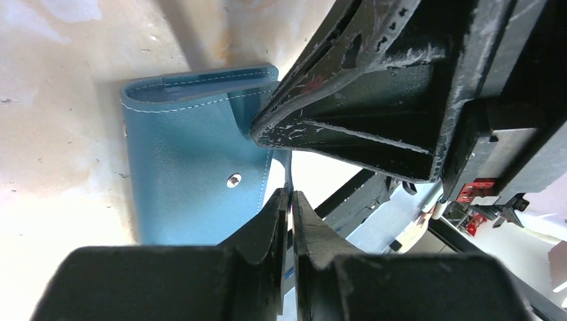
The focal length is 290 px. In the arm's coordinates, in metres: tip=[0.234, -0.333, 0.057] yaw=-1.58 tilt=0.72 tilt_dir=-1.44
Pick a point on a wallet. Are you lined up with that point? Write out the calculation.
Wallet: at (199, 165)
Going straight down, the gripper lands at: (259, 171)
Error right in the image ≈ -0.031 m
Error up in the image ≈ 0.027 m
Image right, in the arm's axes = (cos(yaw), sin(yaw)) = (cos(-1.58), sin(-1.58)) = (-0.009, -1.000)
Image up, in the arm's axes = (-sin(yaw), cos(yaw)) = (1.000, -0.009)
Move = error right * image right + error up * image up = -0.031 * (-0.009, -1.000) + 0.027 * (1.000, -0.009) = (0.027, 0.031) m
Target = tip + move = (0.234, -0.333) + (0.027, 0.031) = (0.261, -0.302) m
Length of the move = sqrt(0.027^2 + 0.031^2) = 0.041 m
Lined up (within 0.02 m)? 0.041 >= 0.02, so no
